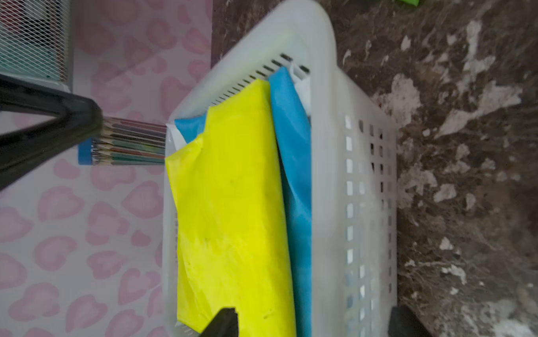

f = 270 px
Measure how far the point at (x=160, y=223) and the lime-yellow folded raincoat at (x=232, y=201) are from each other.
19.1 inches
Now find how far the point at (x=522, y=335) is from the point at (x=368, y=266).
3.3 inches
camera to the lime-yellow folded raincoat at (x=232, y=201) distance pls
7.4 inches
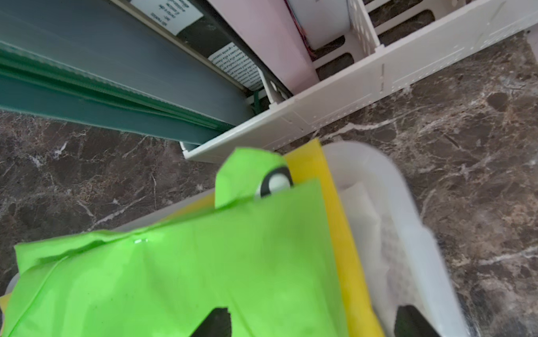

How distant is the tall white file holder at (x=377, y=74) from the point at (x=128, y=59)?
6.3 inches
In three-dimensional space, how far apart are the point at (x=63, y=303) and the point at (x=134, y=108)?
6.2 inches
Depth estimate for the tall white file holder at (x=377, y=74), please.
7.5 inches
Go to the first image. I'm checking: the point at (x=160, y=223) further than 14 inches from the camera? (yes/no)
yes
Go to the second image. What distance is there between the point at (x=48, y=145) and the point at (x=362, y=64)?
17.6 inches
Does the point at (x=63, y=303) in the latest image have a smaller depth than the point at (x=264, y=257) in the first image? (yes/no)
no
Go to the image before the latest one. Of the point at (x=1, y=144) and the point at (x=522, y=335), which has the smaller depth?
the point at (x=522, y=335)
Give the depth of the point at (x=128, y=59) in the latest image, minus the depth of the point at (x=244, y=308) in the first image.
-1.0 inches
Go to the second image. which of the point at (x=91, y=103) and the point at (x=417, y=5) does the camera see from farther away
the point at (x=417, y=5)
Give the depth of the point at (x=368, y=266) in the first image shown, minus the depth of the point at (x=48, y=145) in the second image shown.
-11.1 inches
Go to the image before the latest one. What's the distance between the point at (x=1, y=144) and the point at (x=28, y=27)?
14.1 inches
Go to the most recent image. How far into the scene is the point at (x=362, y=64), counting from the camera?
6.7 inches
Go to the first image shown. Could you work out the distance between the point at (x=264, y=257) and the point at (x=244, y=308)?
1.7 inches
